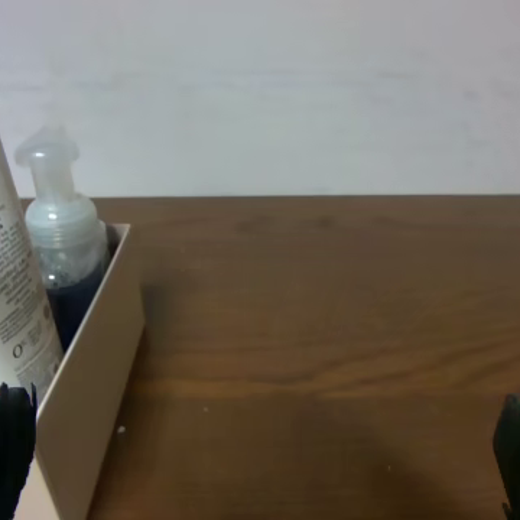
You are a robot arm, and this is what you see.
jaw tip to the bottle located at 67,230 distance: 0.223 m
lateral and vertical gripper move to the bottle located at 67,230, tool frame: 0.118 m left; 0.030 m down
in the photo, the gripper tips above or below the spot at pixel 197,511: above
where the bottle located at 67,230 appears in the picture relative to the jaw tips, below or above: above
